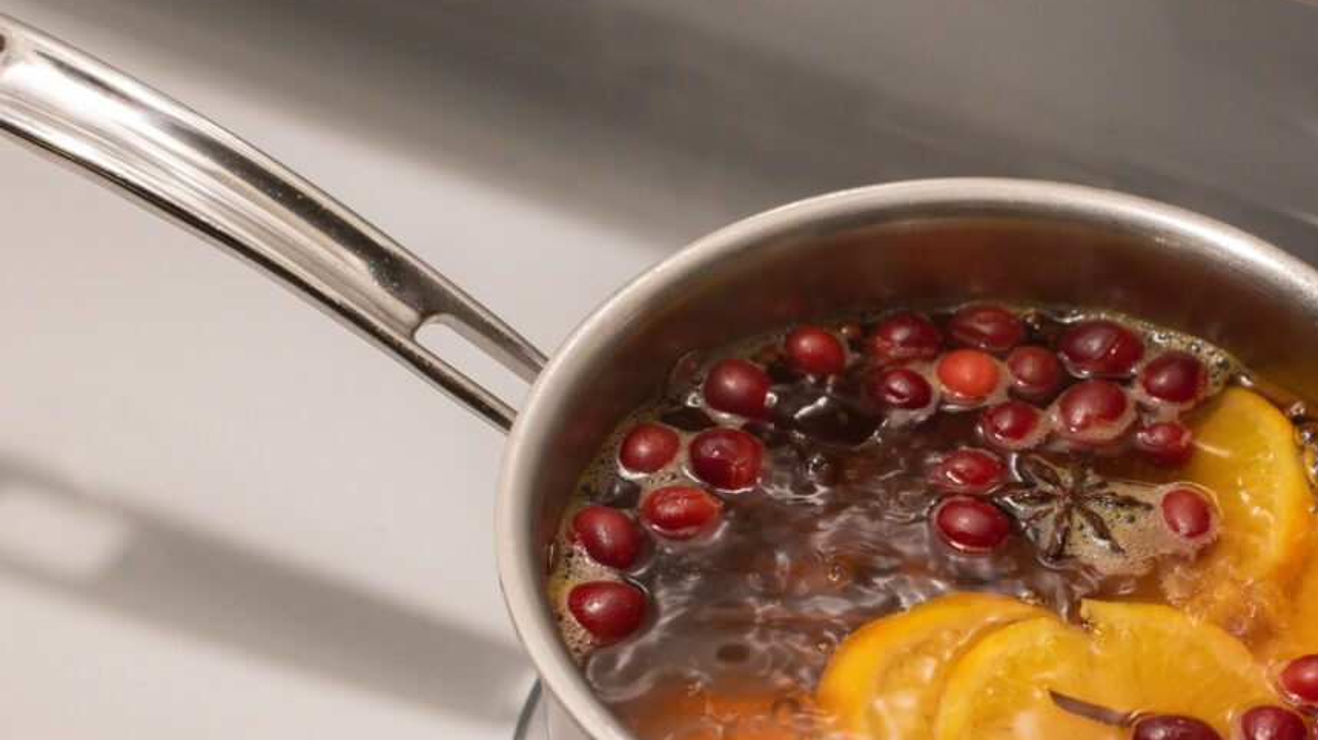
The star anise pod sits 56 cm from the camera.
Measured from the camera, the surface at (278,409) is 64 cm away.
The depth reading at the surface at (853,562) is 55 cm.
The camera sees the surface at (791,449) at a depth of 57 cm.
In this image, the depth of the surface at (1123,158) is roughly 63 cm.
